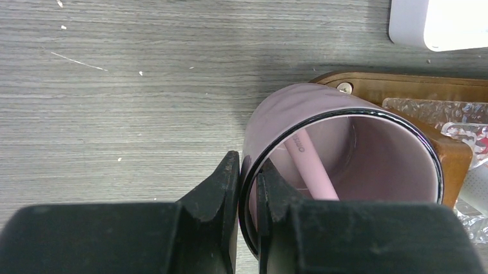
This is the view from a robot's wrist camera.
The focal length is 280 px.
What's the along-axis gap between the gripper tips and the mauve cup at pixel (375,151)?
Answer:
Around 12 millimetres.
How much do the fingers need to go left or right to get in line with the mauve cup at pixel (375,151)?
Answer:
77 millimetres to the right.
